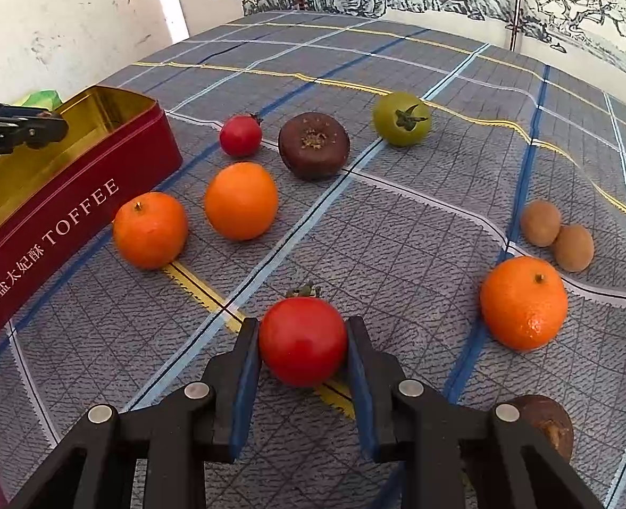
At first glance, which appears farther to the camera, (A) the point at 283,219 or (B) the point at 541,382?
(A) the point at 283,219

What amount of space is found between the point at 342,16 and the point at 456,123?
0.453 metres

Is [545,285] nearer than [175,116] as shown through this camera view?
Yes

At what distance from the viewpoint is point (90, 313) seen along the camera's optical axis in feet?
0.475

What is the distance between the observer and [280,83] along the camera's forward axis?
0.951 ft

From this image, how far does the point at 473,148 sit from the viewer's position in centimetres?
19.5

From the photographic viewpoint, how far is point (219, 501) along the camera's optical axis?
0.090 meters

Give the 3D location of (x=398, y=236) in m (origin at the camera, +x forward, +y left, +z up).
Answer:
(0.158, -0.042, 0.009)

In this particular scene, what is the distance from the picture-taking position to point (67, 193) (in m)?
0.152

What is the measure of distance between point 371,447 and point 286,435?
0.161 feet

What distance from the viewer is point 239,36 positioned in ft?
1.502

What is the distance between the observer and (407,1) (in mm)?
498

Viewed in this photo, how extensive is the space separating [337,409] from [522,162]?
0.193 meters

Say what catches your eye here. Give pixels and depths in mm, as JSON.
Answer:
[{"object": "small red tomato", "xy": [241, 134], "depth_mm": 199}, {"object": "tin", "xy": [55, 224], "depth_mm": 153}, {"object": "green tomato", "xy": [401, 117], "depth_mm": 185}, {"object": "dark brown fruit", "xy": [314, 145], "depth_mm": 178}]

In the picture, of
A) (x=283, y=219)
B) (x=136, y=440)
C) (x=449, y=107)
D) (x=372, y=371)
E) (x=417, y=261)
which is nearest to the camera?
(x=136, y=440)

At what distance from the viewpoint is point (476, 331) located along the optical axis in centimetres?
12.3

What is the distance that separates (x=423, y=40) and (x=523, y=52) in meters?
0.264

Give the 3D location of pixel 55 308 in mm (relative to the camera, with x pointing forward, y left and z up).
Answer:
(147, 151, -33)
